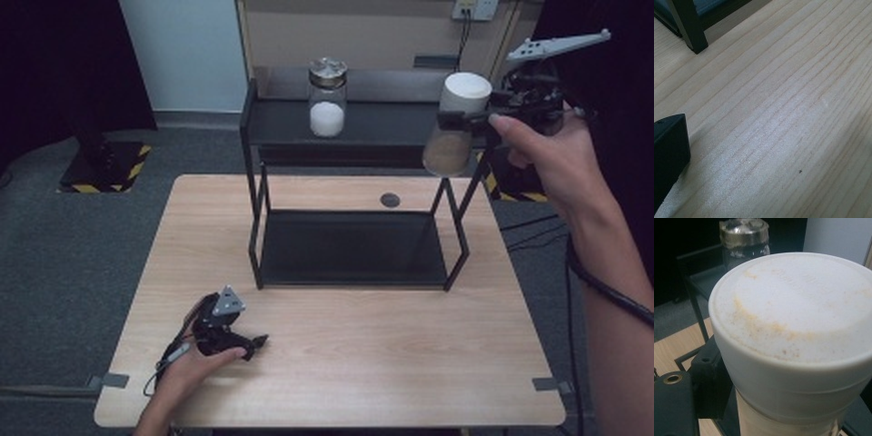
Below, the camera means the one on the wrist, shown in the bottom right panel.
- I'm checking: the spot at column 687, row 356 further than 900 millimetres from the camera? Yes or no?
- no
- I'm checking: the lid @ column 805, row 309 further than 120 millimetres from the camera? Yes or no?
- no
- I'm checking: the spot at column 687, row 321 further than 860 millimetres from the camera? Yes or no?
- yes
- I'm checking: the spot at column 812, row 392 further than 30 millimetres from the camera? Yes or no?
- yes
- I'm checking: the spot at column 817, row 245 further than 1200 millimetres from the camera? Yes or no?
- yes
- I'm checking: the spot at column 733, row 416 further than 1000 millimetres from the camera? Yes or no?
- no
